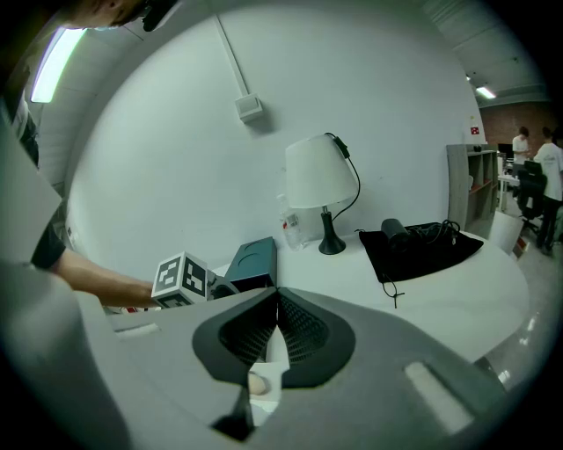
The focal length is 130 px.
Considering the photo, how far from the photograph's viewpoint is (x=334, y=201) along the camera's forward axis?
30.1 cm

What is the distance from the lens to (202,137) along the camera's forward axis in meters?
0.447

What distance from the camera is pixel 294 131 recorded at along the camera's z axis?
1.420ft

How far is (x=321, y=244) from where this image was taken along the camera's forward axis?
0.477 meters

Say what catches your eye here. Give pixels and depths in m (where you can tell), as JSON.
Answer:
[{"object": "hair dryer", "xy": [421, 240]}, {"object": "white lamp", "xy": [321, 179], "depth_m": 0.303}]

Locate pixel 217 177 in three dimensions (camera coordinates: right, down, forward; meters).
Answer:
(-0.253, -0.182, 0.499)

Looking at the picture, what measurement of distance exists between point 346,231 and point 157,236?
989 millimetres

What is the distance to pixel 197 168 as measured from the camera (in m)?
0.488

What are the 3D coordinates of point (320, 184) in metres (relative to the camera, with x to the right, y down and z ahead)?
(0.098, -0.092, 0.305)

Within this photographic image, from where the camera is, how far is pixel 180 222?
1.868 feet

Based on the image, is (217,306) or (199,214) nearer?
(217,306)

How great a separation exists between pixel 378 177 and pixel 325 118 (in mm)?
317

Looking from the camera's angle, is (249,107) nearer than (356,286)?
No

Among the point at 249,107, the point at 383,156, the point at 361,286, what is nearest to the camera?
the point at 361,286

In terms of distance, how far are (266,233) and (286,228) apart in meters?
0.110

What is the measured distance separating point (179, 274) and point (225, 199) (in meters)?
0.418

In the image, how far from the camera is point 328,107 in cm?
39.3

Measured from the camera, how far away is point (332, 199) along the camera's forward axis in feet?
0.990
